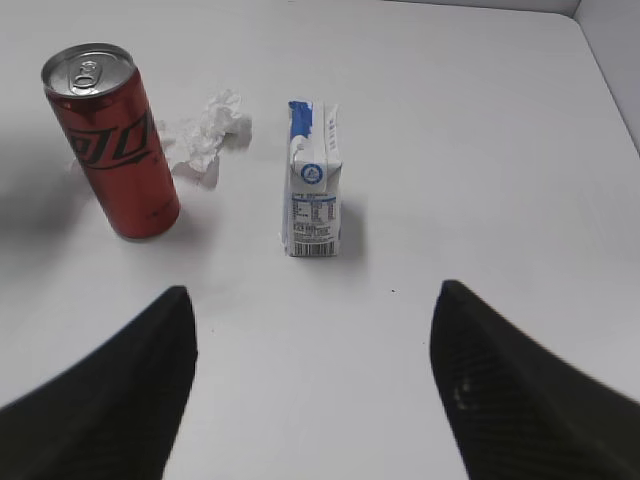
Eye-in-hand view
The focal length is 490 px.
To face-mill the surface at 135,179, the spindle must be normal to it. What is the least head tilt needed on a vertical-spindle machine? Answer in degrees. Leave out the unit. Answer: 89
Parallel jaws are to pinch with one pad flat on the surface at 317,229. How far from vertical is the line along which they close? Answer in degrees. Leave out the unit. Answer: 90
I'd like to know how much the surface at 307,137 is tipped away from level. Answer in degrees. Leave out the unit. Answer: 14
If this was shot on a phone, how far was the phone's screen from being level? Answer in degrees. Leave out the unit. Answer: 37
